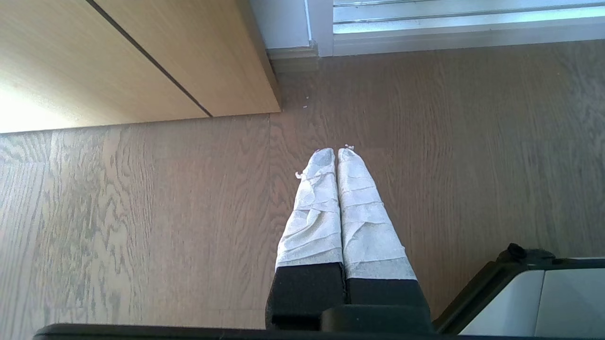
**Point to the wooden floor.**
(473, 141)

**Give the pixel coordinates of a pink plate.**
I'd need a view that shows the pink plate, and this one doesn't.

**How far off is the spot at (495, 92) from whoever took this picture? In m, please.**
That's 0.659 metres.

